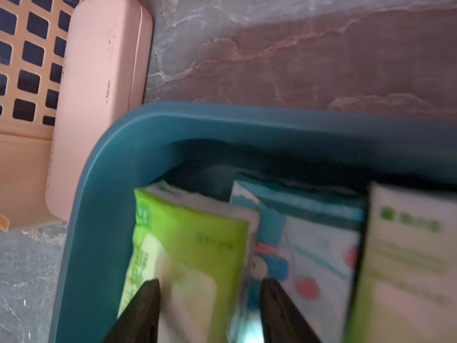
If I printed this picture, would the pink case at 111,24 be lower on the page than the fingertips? No.
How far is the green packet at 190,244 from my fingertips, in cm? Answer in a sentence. The separation between the fingertips and the green packet at 190,244 measures 2.4 cm.
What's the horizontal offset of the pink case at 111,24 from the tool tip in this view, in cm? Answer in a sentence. For the fingers to line up with the pink case at 111,24, the hand should shift 6.9 cm left.
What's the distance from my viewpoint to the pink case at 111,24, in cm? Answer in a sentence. In camera coordinates, the pink case at 111,24 has a depth of 17.1 cm.
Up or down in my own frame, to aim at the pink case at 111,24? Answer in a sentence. For pointing at the pink case at 111,24, the required shift in the wrist image is up.
